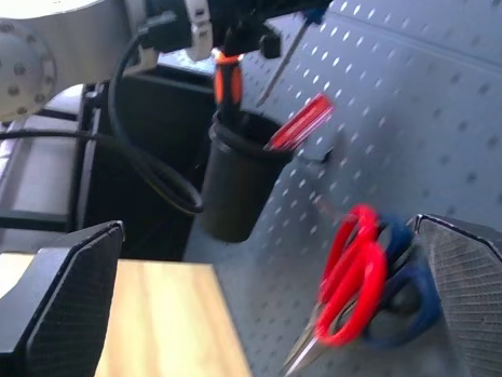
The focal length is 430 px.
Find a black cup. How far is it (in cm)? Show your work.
Pixel: (242, 174)
Edge pixels: (206, 173), (275, 181)
Apparent size = √((275 − 206)² + (181 − 173)²) = 69 px
True size ≈ 6.1 cm
Distance from the camera = focal length × true size ÷ apparent size = 430 × 6.1 ÷ 69 = 38.0 cm
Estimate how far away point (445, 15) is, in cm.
27.2
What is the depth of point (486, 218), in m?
0.231
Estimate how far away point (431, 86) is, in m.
0.276
